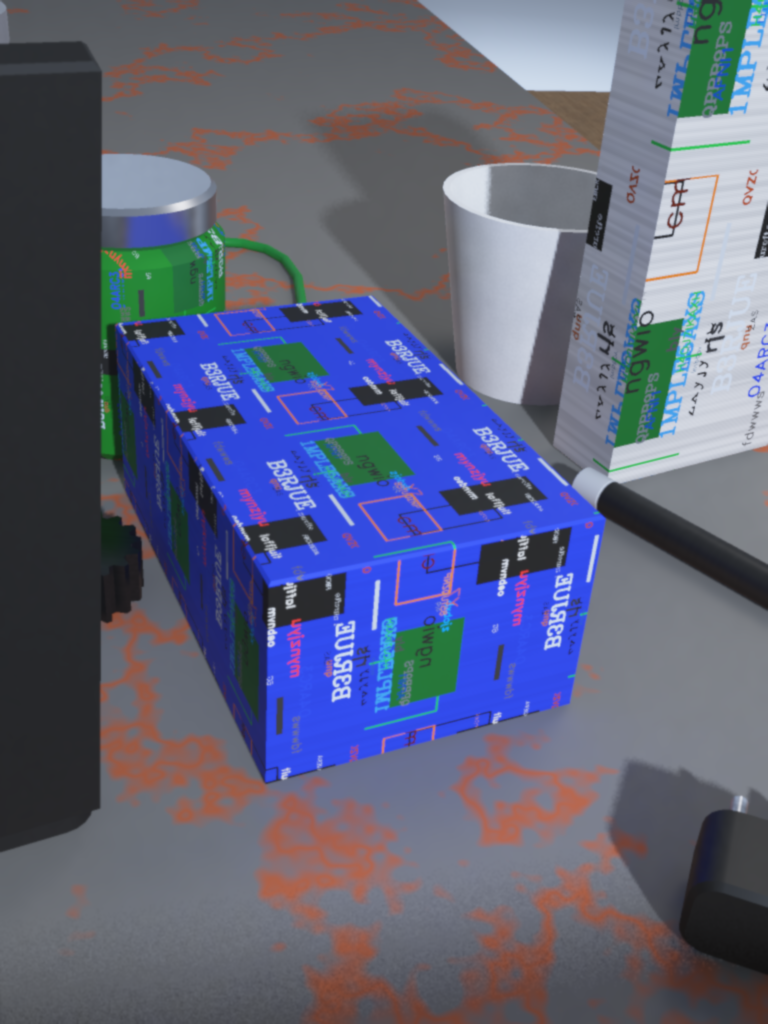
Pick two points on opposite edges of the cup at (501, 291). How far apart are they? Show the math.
Physical size ≈ 10.7 cm
Endpoints: (485, 394), (522, 163)
Apparent size = √((522 − 485)² + (394 − 163)²) = 234 px
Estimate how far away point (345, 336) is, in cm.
40.5
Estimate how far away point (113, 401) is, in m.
0.436
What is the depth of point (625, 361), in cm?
43.6
